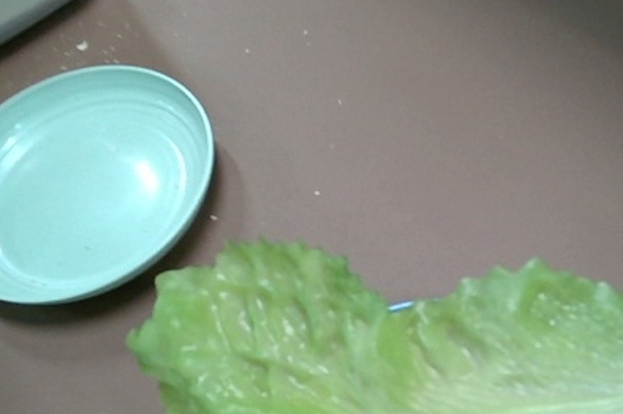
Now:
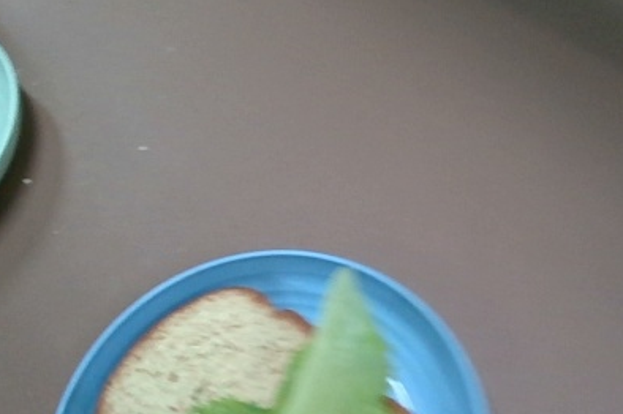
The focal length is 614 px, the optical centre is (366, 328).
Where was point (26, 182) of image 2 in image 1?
[213, 218]
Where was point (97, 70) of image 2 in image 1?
[273, 118]
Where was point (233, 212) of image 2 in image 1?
[401, 257]
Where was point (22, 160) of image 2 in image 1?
[210, 198]
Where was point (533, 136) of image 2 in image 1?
out of view
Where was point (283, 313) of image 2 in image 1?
hidden
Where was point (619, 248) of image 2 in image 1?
out of view
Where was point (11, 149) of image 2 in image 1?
[206, 189]
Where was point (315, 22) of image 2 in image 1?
[472, 82]
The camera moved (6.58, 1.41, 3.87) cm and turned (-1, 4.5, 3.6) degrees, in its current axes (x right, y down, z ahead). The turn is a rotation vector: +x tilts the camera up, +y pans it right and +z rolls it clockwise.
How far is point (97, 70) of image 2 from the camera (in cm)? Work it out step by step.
Same point in image 1: (273, 118)
Lens distortion: small
With the camera's turn undone = (273, 118) rotated by (1, -4.5, -3.6) degrees = (209, 110)
Disparity in x = 209 - 97 = 112 px
Pixels from centre = 209 - 366 = -157 px
Depth = (focal length * move right - pixels from centre * move ahead) / disparity = (614 * 6.58 - (-157) * 3.87) / 112 = (4040.12 - (-607.59)) / 112 = 4647.71 / 112 = 41.5 cm
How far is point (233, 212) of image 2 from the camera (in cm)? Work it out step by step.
Same point in image 1: (401, 257)
Lens distortion: small
With the camera's turn undone = (401, 257) rotated by (1, -4.5, -3.6) degrees = (348, 246)
Disparity in x = 348 - 233 = 115 px
Pixels from centre = 348 - 366 = -18 px
Depth = (focal length * move right - pixels from centre * move ahead) / disparity = (614 * 6.58 - (-18) * 3.87) / 115 = (4040.12 - (-69.66)) / 115 = 4109.78 / 115 = 35.7 cm
